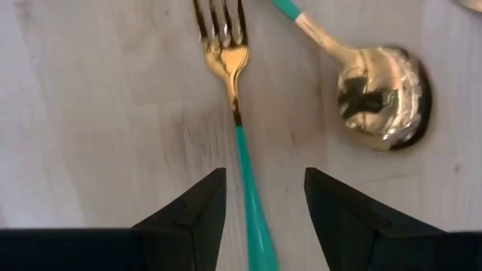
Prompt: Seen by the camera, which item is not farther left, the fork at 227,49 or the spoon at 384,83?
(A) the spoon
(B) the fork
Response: (A)

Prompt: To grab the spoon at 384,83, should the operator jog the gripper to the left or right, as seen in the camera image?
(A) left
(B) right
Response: (B)

